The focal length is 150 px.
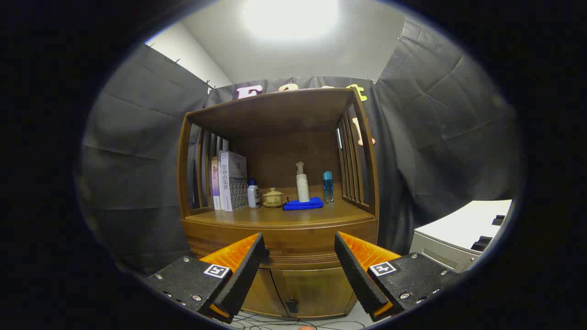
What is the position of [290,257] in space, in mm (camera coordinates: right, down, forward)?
(-18, 225, 286)

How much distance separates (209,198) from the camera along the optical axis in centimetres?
49.7

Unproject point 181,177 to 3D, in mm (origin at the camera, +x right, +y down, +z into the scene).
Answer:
(-350, 21, 354)

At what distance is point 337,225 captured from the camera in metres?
0.296

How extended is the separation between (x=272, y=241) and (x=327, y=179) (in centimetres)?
35.0

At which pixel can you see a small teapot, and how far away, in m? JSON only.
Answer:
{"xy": [273, 197], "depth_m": 0.547}

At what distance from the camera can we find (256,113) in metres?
0.460

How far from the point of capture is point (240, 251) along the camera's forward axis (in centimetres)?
10.5

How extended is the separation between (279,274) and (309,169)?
1.661 ft

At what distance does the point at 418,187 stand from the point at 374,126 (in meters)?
0.687

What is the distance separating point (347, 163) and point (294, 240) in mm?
354

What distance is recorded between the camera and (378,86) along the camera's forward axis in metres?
1.067

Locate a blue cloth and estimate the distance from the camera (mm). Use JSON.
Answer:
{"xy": [303, 204], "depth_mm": 503}

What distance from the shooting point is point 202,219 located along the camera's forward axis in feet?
1.143

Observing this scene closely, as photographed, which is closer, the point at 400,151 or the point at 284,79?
the point at 400,151

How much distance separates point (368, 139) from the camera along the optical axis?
12.18 inches

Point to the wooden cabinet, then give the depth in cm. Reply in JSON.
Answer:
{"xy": [279, 238], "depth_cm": 29.5}

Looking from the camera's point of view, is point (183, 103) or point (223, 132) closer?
point (223, 132)

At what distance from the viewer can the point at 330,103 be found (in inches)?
16.88

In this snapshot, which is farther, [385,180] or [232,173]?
[385,180]
